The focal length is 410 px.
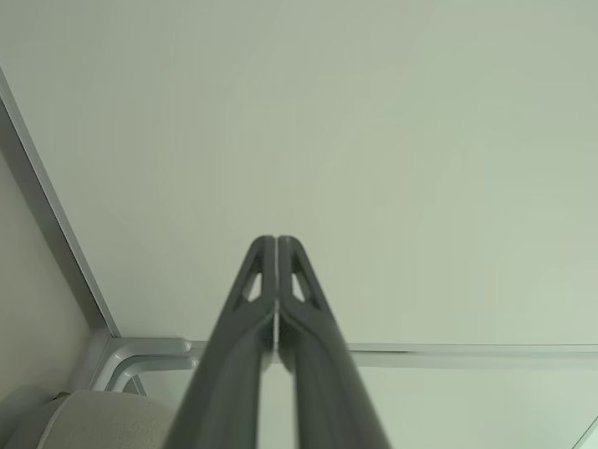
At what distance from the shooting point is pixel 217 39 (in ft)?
1.713

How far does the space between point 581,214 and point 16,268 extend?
93.8cm

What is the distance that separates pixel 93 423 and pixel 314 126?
573 mm

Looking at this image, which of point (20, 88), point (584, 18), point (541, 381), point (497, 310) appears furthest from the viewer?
point (541, 381)

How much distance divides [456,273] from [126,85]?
62.4 centimetres

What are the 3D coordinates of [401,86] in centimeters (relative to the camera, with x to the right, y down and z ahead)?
(13.5, -18.4, 55.3)

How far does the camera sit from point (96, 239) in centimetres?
71.9

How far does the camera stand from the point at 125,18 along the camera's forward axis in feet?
1.655

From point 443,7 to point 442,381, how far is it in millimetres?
755

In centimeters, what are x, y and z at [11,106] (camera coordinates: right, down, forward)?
(-43.5, -17.9, 57.2)

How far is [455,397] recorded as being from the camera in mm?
953

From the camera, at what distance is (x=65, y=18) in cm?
50.2

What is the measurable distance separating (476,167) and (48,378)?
2.787 ft

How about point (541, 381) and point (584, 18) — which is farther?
point (541, 381)

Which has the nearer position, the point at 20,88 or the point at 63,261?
the point at 20,88

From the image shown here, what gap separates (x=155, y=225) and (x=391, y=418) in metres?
0.741

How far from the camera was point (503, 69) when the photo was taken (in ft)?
1.742

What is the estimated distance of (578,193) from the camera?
634mm

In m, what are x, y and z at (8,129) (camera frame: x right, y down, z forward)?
(-0.498, -0.164, 0.649)

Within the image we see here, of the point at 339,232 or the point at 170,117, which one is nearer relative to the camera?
the point at 170,117

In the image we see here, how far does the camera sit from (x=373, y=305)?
0.808 metres

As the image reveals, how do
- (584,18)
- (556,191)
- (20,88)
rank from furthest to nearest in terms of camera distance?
(556,191)
(20,88)
(584,18)

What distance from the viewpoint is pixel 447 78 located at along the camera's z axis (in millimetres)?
543
